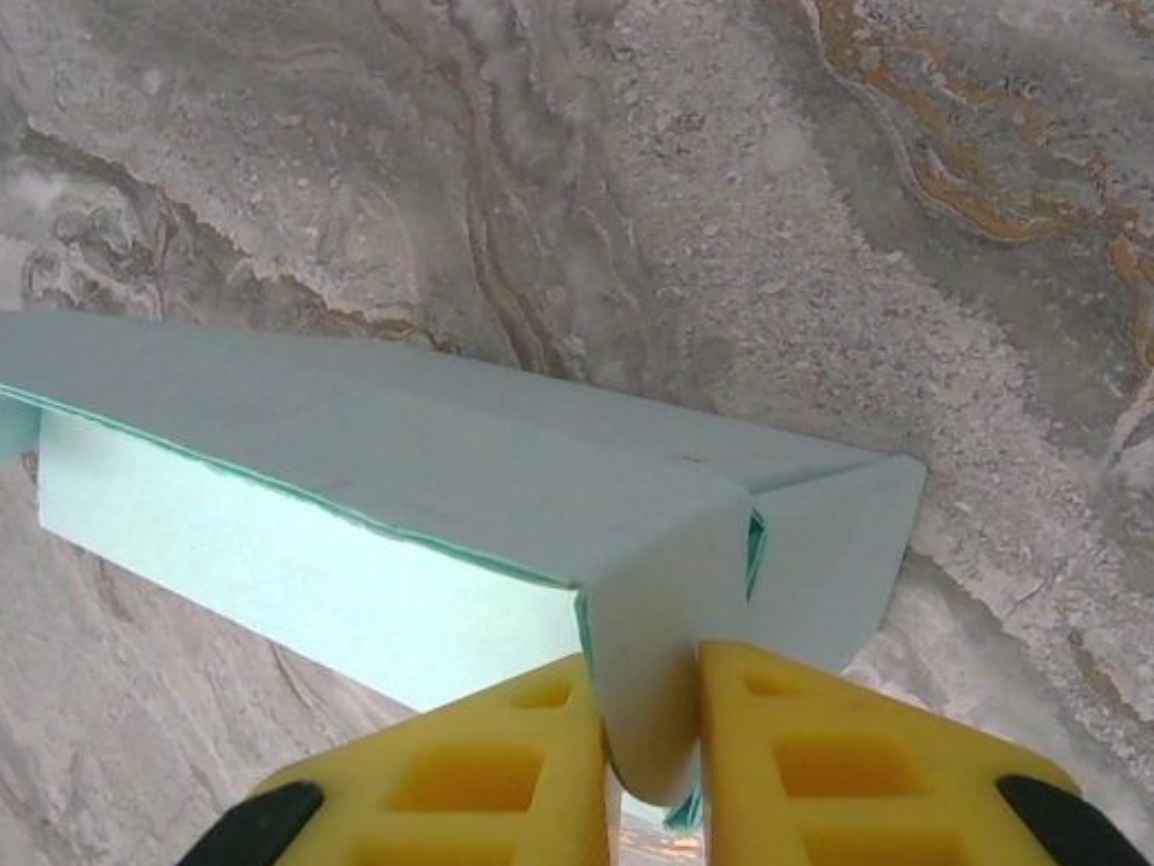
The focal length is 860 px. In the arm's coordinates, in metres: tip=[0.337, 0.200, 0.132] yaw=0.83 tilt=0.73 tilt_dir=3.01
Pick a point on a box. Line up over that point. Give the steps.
Box: pixel (386, 496)
Spot straight below the gripper: (660, 688)
Offset right in the picture ≈ -0.025 m
Offset up in the picture ≈ 0.021 m
Picture right, in the arm's axes = (cos(yaw), sin(yaw)) = (cos(0.83), sin(0.83)) = (0.675, 0.738)
Picture up, in the arm's axes = (-sin(yaw), cos(yaw)) = (-0.738, 0.675)
Move = offset right * picture right + offset up * picture up = -0.025 * (0.675, 0.738) + 0.021 * (-0.738, 0.675) = (-0.032, -0.004) m
Target = tip + move = (0.337, 0.200) + (-0.032, -0.004) = (0.305, 0.196) m
Distance to move = sqrt((-0.032)^2 + (-0.004)^2) = 0.032 m
Already lined up (within 0.02 m)? 0.032 >= 0.02, so no
